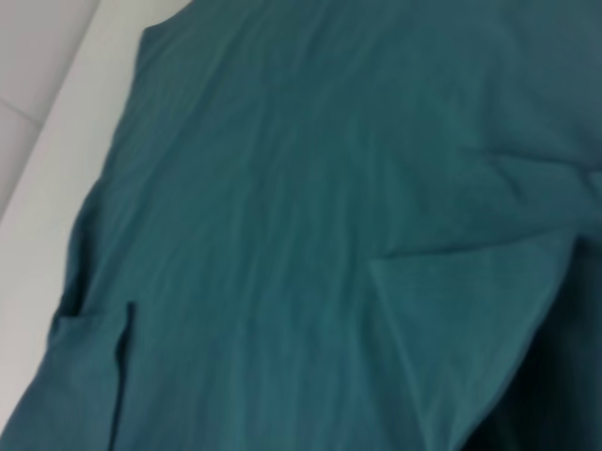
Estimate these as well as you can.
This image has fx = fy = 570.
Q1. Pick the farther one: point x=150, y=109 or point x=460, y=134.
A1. Point x=150, y=109, it's more distant.

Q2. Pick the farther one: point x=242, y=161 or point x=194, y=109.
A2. Point x=194, y=109, it's more distant.

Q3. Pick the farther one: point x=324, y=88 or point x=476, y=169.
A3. Point x=324, y=88, it's more distant.

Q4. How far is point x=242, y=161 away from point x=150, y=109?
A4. About 8.8 inches, straight-line.

